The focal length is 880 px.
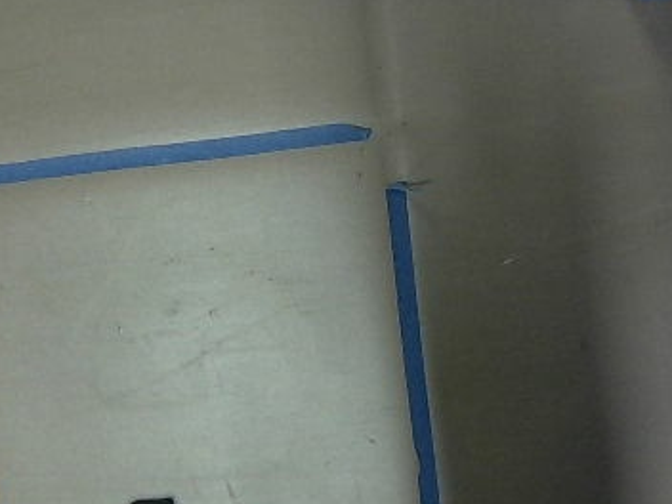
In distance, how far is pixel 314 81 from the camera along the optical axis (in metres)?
0.42

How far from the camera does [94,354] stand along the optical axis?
45.3 cm

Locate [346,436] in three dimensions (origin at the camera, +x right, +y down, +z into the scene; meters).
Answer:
(0.005, 0.093, 0.450)

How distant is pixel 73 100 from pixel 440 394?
232 millimetres

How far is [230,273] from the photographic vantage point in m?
0.44

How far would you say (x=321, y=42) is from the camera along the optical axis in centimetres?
42.0

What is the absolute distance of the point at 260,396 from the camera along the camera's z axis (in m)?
0.45

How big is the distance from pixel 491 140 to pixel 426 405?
136mm

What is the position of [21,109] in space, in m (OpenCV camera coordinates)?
(-0.154, -0.070, 0.436)

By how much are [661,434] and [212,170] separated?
0.26 m

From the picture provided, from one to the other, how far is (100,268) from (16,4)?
133mm

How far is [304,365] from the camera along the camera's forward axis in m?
0.45

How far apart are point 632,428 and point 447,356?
0.326ft

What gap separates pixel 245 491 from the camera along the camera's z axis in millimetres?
458

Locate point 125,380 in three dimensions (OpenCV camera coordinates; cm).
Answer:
(-10.7, 6.5, 45.4)

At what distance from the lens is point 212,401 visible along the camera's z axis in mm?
452

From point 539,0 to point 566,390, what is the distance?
0.622ft

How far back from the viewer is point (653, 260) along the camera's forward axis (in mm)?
425
